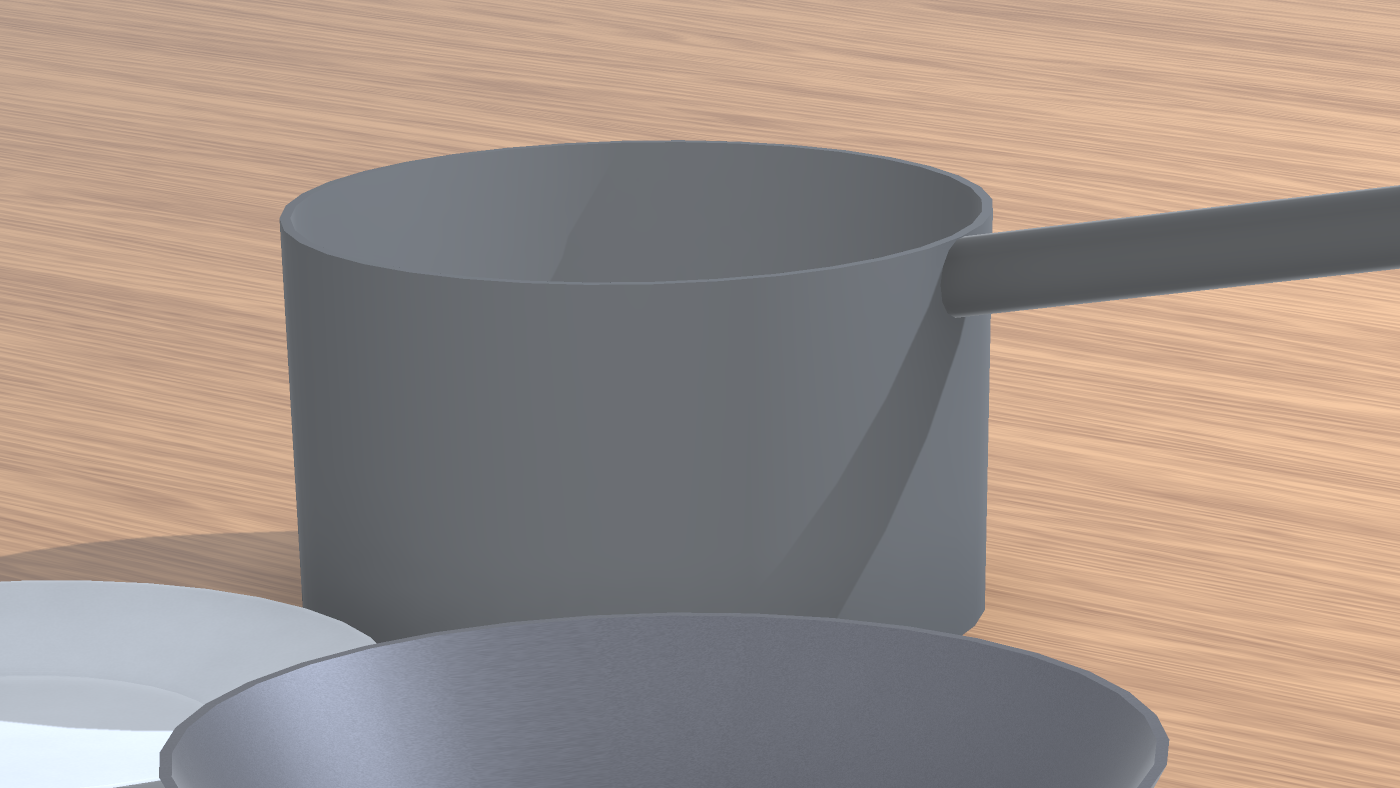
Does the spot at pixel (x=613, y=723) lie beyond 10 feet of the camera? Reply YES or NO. NO
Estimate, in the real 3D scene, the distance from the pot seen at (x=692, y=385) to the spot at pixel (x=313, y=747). 0.6 feet
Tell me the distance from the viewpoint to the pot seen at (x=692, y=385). 5.5 feet
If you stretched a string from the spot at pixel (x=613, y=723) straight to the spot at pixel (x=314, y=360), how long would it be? 0.6 feet
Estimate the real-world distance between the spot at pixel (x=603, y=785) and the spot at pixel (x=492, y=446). 0.4 feet
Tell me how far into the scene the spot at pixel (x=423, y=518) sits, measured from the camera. 5.6 feet
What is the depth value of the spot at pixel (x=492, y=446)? 5.6 feet
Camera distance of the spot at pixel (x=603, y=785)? 5.3 feet
